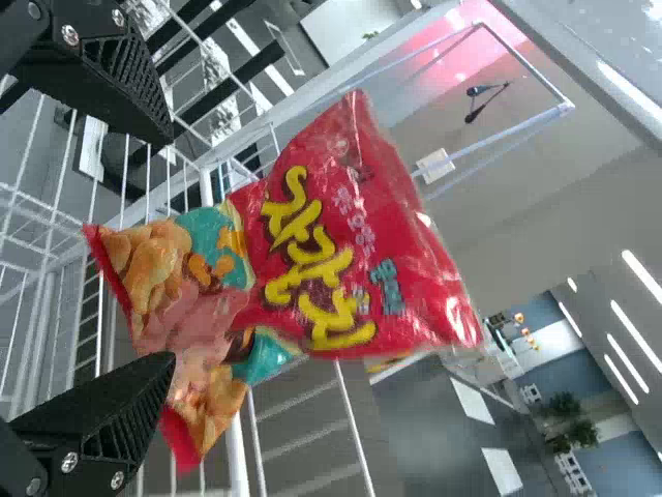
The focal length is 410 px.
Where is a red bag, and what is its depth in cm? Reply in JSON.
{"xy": [357, 276], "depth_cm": 22.8}
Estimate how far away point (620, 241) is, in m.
1.667
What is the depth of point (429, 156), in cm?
159.0
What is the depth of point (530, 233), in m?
1.423
